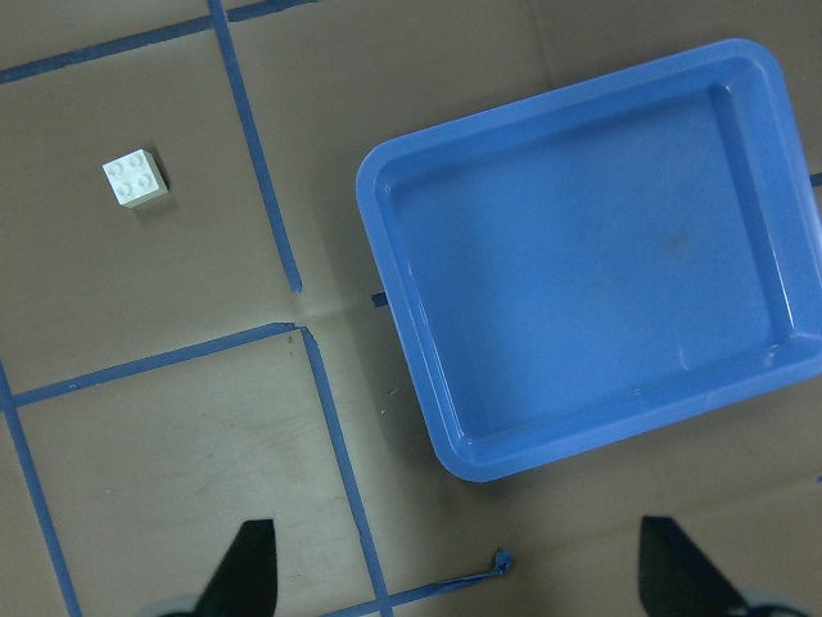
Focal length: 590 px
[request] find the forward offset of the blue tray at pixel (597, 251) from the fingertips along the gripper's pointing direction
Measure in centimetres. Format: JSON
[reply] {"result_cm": 32.5}
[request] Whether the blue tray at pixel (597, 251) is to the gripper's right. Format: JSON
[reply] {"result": true}
